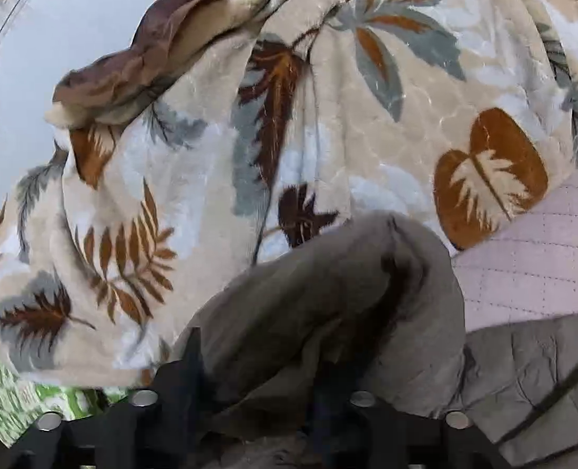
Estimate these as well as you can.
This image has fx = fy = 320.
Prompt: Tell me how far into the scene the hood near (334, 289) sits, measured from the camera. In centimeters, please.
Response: Approx. 10.7 cm

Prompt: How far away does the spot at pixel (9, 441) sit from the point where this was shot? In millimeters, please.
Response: Approx. 347 mm

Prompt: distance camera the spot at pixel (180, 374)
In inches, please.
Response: Approx. 3.4 in

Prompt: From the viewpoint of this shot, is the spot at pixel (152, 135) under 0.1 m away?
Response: No

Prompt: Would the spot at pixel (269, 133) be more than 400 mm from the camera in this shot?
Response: No

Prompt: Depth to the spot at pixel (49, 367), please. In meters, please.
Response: Approx. 0.245 m

